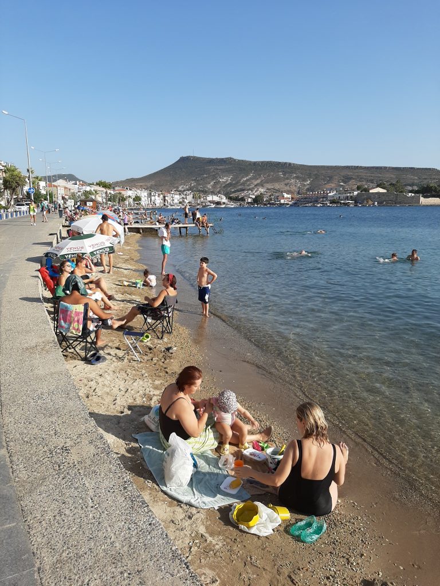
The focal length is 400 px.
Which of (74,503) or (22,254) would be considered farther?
(22,254)

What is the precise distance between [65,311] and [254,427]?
3.47 m

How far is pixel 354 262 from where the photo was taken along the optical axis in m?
23.8

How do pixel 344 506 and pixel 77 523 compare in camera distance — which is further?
pixel 344 506

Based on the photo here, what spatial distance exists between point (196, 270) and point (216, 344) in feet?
36.2

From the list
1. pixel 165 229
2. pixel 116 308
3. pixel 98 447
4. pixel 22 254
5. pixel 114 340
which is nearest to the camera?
pixel 98 447

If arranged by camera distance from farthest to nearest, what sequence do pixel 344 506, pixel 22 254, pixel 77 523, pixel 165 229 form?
pixel 165 229 > pixel 22 254 > pixel 344 506 > pixel 77 523

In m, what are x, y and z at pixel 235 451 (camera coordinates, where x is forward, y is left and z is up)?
(4.73, -0.18, -1.88)

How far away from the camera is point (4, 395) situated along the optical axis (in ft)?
14.0

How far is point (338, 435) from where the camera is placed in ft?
18.5

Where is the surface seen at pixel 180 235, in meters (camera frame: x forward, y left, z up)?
(41.91, 4.19, 6.05)

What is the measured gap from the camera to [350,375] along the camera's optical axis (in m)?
7.50

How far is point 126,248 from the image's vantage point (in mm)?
26844

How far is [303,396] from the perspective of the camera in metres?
6.69

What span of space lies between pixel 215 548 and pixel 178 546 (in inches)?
12.3

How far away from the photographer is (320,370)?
7672 millimetres

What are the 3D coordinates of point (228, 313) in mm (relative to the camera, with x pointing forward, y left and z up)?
(11695, -261, -597)

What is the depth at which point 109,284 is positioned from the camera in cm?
1361

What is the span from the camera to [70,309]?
6.32m

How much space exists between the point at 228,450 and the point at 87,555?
245cm

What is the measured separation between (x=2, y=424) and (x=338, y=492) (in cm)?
355

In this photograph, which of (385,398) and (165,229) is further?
(165,229)

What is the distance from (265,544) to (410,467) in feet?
8.12
